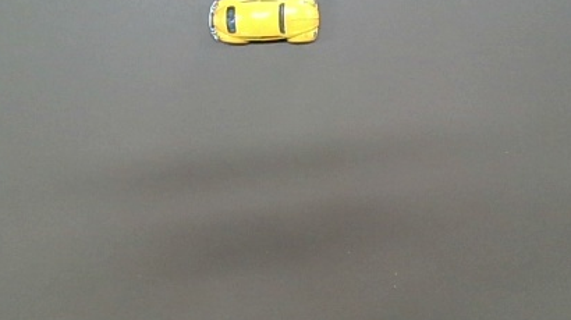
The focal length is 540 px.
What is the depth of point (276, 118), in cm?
57.7
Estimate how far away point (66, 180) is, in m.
0.581
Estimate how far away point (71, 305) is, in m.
0.609
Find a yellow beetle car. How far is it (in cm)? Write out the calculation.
Location: (241, 20)
Edges: (209, 19), (319, 19)
Size in pixels = 319 - 209 = 110 px
True size ≈ 11.0 cm
Distance from the camera = focal length · true size / size in pixels = 540 · 11.0 / 110 = 54.0 cm
